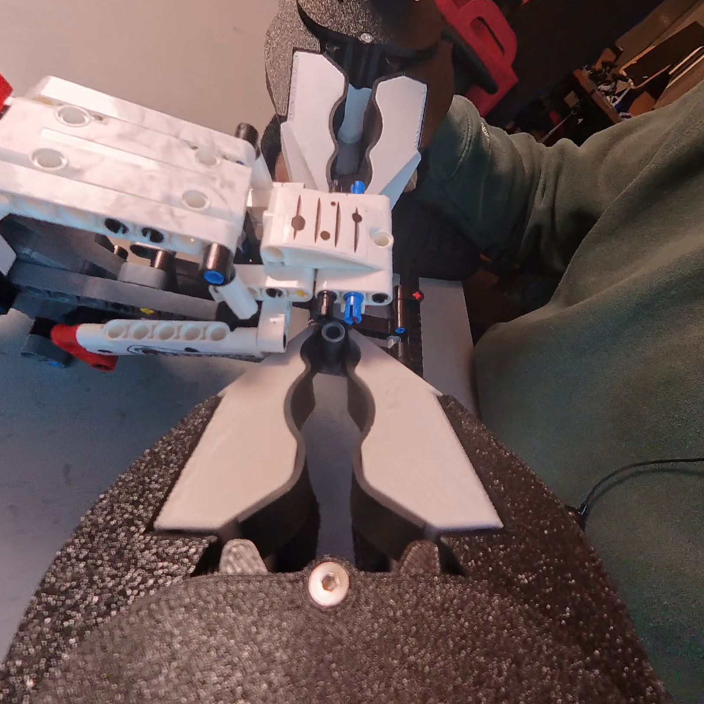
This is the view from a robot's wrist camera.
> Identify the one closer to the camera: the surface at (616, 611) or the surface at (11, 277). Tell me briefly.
It's the surface at (616, 611).
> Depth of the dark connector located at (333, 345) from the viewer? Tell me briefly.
Maybe 11.6 centimetres.
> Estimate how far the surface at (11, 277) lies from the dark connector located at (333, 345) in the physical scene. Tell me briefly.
Roughly 9.6 centimetres.
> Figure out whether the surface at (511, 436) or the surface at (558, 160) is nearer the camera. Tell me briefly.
It's the surface at (511, 436).
